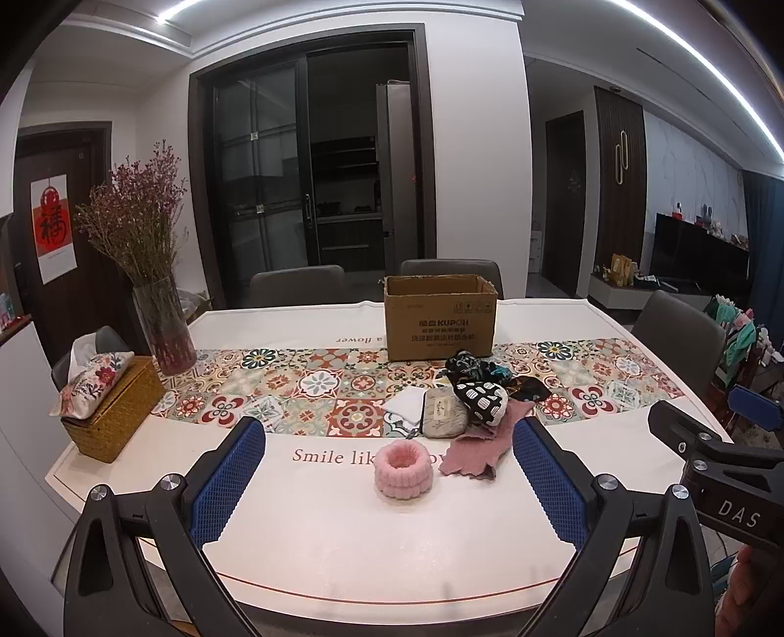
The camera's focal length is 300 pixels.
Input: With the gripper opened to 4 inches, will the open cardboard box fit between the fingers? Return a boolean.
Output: false
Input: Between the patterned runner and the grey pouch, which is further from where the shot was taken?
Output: the patterned runner
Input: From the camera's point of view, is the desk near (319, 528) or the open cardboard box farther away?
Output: the open cardboard box
